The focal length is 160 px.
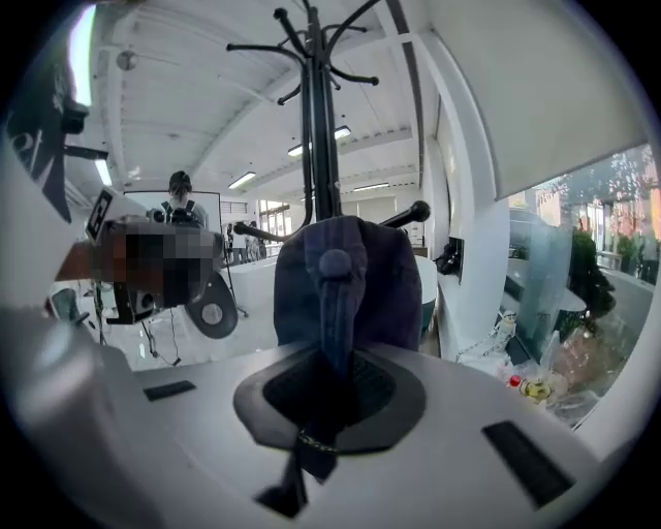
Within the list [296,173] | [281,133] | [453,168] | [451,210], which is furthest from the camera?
[296,173]

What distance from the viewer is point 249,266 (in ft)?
8.716

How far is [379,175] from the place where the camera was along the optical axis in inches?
160.45

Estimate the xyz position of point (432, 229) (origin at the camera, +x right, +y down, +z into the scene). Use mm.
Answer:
(1694, -518, 2337)

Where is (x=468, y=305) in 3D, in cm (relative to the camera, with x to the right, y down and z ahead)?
(82.8, 27.1, 74.6)

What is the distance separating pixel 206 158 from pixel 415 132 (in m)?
3.909

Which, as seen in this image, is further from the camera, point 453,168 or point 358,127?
point 358,127

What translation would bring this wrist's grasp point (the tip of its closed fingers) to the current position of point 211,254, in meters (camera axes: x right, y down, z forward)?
(-0.109, -0.059, 0.022)

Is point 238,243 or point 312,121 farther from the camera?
point 238,243

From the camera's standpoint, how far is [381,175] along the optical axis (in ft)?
13.306

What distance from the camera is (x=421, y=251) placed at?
2518 mm

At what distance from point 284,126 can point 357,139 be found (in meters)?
1.479

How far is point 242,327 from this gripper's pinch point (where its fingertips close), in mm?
2182

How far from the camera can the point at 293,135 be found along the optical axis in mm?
2395

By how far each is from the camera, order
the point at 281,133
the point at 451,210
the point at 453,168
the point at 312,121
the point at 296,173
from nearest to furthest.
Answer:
the point at 312,121, the point at 453,168, the point at 451,210, the point at 281,133, the point at 296,173

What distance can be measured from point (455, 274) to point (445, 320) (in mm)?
1069

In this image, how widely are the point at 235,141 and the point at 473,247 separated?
359.2cm

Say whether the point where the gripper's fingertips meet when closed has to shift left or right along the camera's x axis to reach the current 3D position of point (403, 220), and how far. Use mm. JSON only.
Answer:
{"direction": "right", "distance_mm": 84}

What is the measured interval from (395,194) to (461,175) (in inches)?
157.34

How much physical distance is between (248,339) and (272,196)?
3.870 metres

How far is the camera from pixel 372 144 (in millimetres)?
2612

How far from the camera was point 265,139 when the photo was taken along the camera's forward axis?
2368 mm

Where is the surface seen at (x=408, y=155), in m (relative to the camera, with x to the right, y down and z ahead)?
(1.836, -2.514, 3.090)

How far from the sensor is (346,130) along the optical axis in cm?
191.1

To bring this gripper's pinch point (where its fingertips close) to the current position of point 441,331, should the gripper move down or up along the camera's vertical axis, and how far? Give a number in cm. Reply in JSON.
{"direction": "down", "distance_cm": 58.9}

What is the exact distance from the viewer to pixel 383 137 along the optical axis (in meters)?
2.471

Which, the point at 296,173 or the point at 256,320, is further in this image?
the point at 296,173
